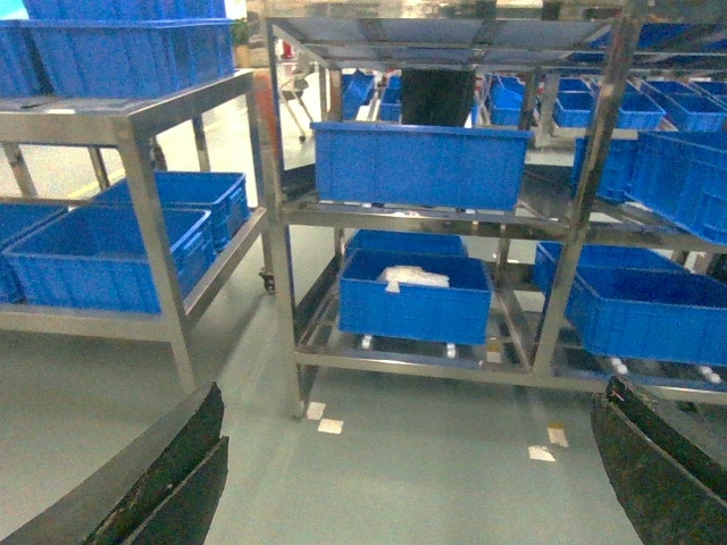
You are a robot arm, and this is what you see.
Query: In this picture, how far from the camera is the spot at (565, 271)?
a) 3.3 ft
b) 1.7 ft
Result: a)
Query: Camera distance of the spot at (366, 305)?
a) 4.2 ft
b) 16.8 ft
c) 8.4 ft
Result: a)
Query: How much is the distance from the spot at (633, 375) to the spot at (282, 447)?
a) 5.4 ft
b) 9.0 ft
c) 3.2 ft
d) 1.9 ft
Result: c)
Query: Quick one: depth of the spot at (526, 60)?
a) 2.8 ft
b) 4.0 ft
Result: b)
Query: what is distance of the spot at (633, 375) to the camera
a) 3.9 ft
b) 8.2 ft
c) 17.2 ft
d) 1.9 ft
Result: a)
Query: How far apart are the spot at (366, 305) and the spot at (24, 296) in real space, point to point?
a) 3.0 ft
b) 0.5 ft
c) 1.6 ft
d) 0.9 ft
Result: a)
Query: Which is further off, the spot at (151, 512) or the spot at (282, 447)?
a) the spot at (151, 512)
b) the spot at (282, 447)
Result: b)
